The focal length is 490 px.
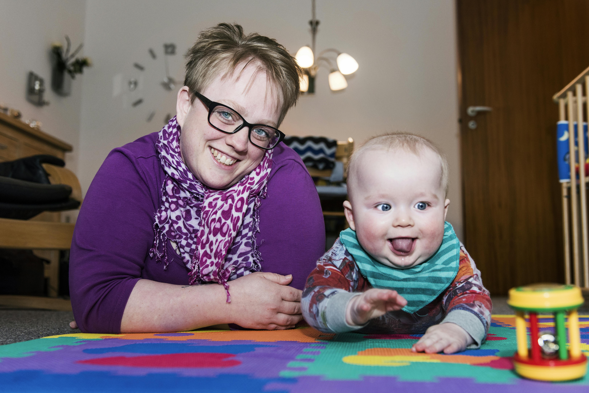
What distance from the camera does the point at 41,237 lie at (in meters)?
1.94

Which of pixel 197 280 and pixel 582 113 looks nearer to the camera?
pixel 197 280

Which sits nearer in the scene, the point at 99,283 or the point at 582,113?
the point at 99,283

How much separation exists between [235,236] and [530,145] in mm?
3000

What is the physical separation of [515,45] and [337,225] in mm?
1885

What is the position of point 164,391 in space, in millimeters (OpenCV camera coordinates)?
(-130, 194, 489)

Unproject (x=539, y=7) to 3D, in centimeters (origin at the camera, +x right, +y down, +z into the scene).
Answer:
(182, -141, 356)

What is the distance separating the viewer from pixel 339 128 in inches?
163

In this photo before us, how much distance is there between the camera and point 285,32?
428 cm

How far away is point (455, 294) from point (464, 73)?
298 centimetres

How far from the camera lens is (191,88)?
1098 mm

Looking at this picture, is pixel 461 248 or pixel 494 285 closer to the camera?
pixel 461 248

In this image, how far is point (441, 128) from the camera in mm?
4034

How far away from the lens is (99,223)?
99 centimetres

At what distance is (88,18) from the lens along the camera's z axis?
4438 mm

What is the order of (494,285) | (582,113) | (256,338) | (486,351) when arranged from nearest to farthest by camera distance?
1. (486,351)
2. (256,338)
3. (582,113)
4. (494,285)

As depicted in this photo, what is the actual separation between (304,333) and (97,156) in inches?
149

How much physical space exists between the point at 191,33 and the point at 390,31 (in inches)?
69.0

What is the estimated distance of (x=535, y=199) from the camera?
3.38 metres

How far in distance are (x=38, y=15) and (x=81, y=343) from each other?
11.8ft

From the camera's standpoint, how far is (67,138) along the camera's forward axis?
4122 millimetres

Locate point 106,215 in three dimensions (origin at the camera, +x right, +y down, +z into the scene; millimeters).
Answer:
(-379, 38, 995)

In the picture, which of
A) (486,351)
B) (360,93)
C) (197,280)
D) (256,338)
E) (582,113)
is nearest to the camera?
(486,351)
